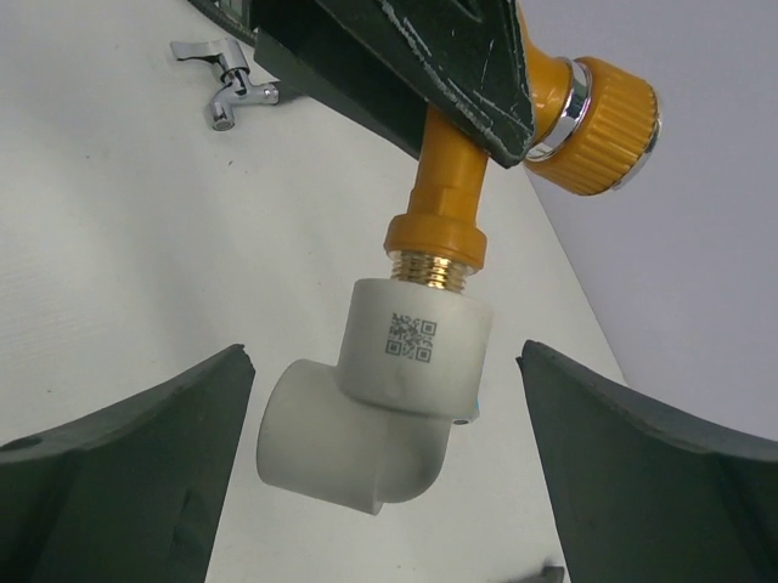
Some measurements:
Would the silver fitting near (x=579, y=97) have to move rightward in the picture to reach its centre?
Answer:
no
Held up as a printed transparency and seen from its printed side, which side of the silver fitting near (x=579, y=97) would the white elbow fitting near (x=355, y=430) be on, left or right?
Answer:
left
